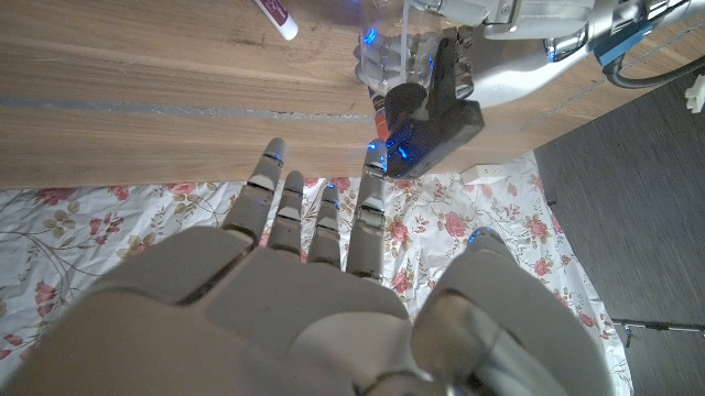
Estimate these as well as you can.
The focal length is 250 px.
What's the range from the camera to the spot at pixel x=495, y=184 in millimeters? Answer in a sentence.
That's 945mm.
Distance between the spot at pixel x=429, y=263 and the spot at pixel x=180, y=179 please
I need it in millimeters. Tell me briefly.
Looks like 634mm.
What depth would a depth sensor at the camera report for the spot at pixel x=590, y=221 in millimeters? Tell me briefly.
1614mm from the camera.
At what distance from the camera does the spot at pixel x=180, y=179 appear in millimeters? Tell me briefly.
Roughly 525mm from the viewpoint.
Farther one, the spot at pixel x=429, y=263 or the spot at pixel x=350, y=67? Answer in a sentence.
It's the spot at pixel x=429, y=263.
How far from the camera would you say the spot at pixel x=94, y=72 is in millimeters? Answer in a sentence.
The depth is 264mm.
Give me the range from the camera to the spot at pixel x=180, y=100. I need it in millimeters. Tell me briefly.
324mm from the camera.
